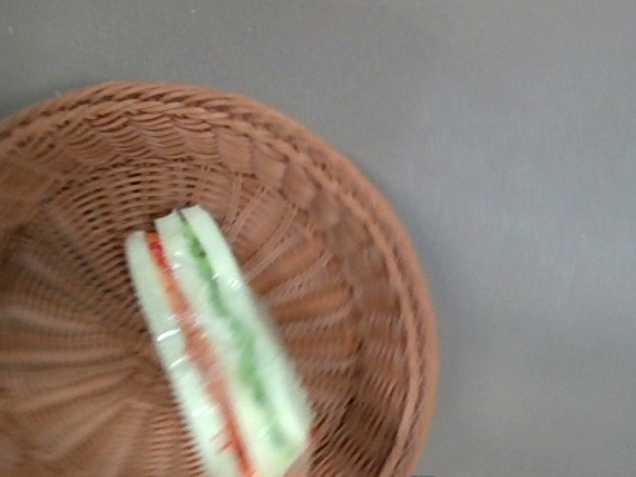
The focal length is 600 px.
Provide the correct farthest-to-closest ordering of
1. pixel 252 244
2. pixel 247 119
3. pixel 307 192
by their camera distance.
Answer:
1. pixel 252 244
2. pixel 307 192
3. pixel 247 119

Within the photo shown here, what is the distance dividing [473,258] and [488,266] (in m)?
0.011

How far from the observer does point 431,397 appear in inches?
12.50

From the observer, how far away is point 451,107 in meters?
0.348

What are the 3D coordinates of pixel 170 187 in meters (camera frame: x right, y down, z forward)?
(-0.083, -0.028, 0.337)

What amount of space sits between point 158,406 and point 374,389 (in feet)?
0.419

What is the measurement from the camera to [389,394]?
0.331 metres

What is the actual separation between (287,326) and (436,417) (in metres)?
0.114

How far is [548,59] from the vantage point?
345 mm

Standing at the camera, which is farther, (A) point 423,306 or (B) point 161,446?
(B) point 161,446

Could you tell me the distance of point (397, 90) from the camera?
1.133 ft

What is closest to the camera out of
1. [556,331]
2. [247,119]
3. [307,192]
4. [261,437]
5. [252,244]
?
[261,437]

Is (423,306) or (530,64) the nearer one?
(423,306)

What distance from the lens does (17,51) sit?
33.7 cm

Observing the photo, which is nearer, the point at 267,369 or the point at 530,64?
the point at 267,369

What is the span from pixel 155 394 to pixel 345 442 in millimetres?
116

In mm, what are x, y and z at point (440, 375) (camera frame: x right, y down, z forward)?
(77, 86, 372)

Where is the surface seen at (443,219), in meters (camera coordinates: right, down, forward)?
(0.075, -0.011, 0.357)

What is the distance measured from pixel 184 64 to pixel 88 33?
0.055 metres

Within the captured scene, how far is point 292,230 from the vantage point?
0.343 m

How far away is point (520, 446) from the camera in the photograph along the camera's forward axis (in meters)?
0.380

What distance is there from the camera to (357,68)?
0.343 m

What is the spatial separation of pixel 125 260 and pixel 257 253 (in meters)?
0.073
